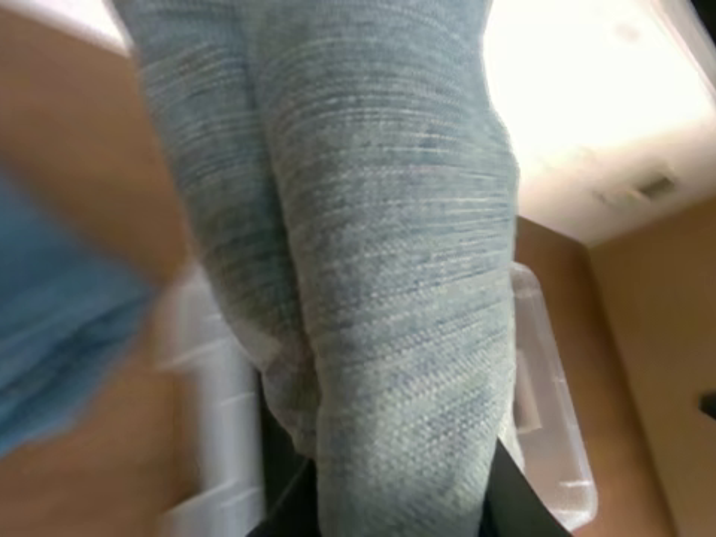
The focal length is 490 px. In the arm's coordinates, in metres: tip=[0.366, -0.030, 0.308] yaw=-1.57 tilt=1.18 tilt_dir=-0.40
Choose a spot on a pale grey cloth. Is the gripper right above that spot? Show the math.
Pale grey cloth: pixel (333, 136)
Where the gripper would land: (50, 526)
Offset right in the picture ≈ -0.043 m, after correcting for the viewing angle (in raw pixels, the point is right of the landing spot)
Offset up in the picture ≈ 0.029 m
Picture right, in the arm's axes = (cos(yaw), sin(yaw)) = (cos(-1.57), sin(-1.57)) = (0.001, -1.000)
Picture up, in the arm's axes = (-sin(yaw), cos(yaw)) = (1.000, 0.001)
Move = offset right × picture right + offset up × picture up = -0.043 × (0.001, -1.000) + 0.029 × (1.000, 0.001) = (0.029, 0.043) m
New position = tip + move = (0.366, -0.030) + (0.029, 0.043) = (0.395, 0.013) m
Length of the move = √(0.029² + 0.043²) = 0.052 m
Lined up (within 0.02 m)? 0.052 ≥ 0.02, so no
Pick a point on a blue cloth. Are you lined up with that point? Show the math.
Blue cloth: pixel (39, 303)
Where the gripper would land: (50, 526)
Offset right in the picture ≈ -0.054 m
Offset up in the picture ≈ 0.133 m
Picture right, in the arm's axes = (cos(yaw), sin(yaw)) = (cos(-1.57), sin(-1.57)) = (0.001, -1.000)
Picture up, in the arm's axes = (-sin(yaw), cos(yaw)) = (1.000, 0.001)
Move = offset right × picture right + offset up × picture up = -0.054 × (0.001, -1.000) + 0.133 × (1.000, 0.001) = (0.133, 0.054) m
New position = tip + move = (0.366, -0.030) + (0.133, 0.054) = (0.499, 0.024) m
Length of the move = √(0.133² + 0.054²) = 0.144 m
Lined up (within 0.02 m)? 0.144 ≥ 0.02, so no
